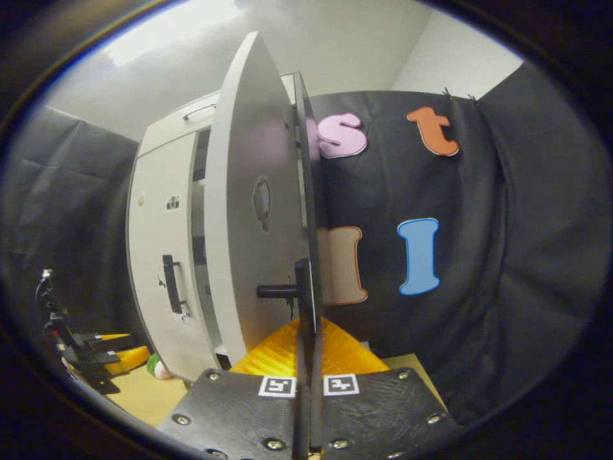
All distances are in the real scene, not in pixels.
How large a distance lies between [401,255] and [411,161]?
0.38 metres

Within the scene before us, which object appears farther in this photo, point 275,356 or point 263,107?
point 263,107

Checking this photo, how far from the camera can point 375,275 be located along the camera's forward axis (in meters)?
0.67

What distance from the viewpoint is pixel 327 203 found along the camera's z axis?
0.68 metres

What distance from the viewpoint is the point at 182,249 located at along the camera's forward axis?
1.199 ft

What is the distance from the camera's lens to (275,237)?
178 mm

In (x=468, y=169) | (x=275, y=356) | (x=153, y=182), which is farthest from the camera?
(x=468, y=169)

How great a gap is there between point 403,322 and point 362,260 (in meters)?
0.35

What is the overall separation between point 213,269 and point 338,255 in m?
0.60

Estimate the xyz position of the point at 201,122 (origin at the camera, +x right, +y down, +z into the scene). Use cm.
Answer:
(-25.0, -29.2, 37.2)

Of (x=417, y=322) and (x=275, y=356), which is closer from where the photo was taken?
(x=275, y=356)

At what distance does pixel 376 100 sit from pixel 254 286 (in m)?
0.92

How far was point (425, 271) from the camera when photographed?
0.63 metres

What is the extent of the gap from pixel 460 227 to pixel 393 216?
0.907 feet

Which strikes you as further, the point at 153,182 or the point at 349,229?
the point at 349,229

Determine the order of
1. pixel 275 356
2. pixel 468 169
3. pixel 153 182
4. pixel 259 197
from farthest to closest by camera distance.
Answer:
pixel 468 169 → pixel 153 182 → pixel 259 197 → pixel 275 356

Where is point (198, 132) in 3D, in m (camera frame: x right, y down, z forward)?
(-0.257, -0.264, 0.381)

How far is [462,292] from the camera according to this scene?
59.8 cm

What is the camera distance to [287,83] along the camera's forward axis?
38.7cm

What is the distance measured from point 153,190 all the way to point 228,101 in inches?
15.23

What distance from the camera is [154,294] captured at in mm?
363

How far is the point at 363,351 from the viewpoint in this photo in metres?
0.09

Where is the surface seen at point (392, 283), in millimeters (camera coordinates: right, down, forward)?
(307, 217, 657)
